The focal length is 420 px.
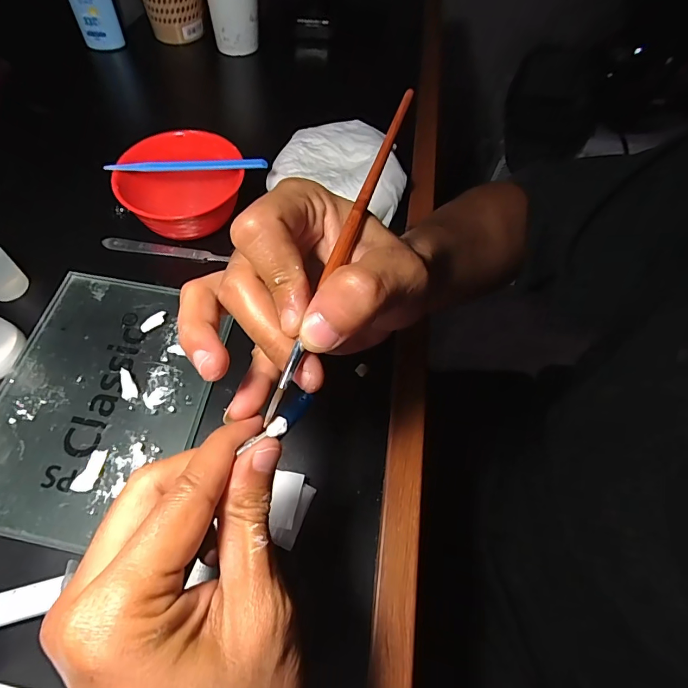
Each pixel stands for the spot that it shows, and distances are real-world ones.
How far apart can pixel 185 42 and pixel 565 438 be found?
65.2cm

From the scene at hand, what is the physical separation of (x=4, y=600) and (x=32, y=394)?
129mm

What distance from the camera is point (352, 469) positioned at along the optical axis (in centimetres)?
28.8

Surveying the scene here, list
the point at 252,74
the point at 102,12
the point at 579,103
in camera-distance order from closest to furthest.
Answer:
1. the point at 102,12
2. the point at 252,74
3. the point at 579,103

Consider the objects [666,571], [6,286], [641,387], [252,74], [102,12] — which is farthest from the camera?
[252,74]

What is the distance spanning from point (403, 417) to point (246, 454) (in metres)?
0.166

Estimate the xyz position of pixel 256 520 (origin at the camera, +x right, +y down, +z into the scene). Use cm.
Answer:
(-3.3, 6.5, 15.3)

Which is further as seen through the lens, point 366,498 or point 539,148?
point 539,148

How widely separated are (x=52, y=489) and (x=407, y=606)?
233mm

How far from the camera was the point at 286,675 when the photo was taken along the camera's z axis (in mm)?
138

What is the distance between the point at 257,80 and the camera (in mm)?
651

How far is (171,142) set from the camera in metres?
0.368

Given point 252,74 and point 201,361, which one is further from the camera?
point 252,74

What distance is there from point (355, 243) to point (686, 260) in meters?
0.206

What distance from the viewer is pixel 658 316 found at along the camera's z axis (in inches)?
10.96

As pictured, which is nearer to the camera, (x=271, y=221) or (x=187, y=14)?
(x=271, y=221)

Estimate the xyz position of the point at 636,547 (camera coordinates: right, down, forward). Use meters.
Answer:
(0.169, 0.119, 0.270)

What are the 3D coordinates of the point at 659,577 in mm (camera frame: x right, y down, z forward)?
(170, 127, 253)

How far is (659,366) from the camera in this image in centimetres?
27.3

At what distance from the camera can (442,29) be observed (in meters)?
0.803

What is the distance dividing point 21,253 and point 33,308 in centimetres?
7.3

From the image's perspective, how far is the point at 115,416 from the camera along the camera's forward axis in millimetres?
280

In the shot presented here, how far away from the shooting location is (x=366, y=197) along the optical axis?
7.42 inches
